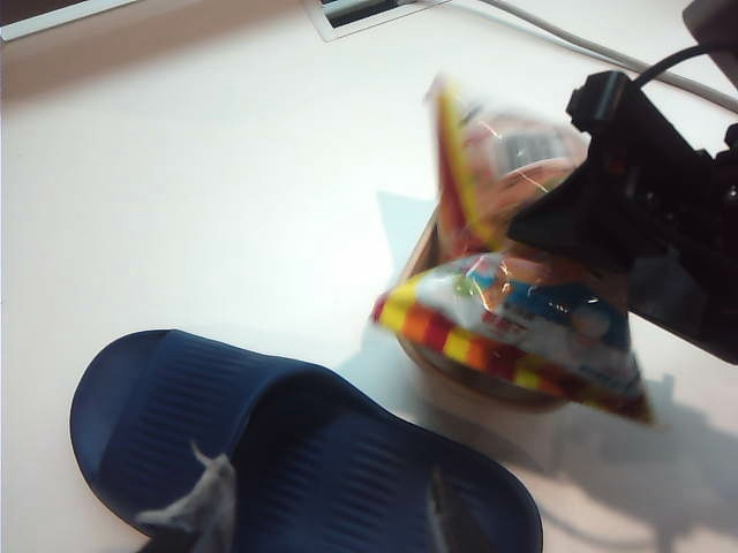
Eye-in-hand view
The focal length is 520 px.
Input: Could you tell me how far to the left or right the blue slipper is from the fingers?
A) 1.7 inches to the left
B) 1.7 inches to the right
Output: A)
Input: How far ahead, along the approach direction, is the blue slipper from the gripper fingers?
A) 5.7 inches
B) 23.1 inches
C) 11.5 inches
D) 46.4 inches
Output: A)
